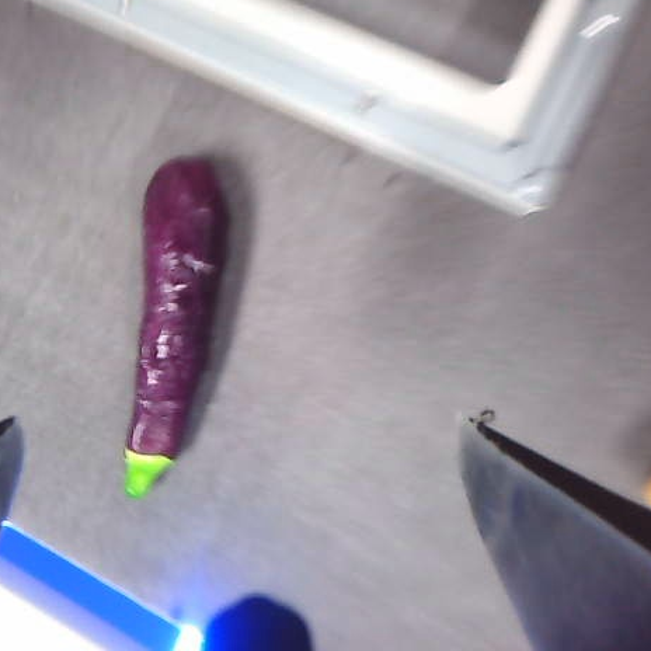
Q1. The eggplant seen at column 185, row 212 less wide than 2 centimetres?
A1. nope

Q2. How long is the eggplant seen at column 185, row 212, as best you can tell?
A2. That's around 15.3 centimetres.

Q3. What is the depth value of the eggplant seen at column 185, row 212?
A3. Depth: 29.6 centimetres.

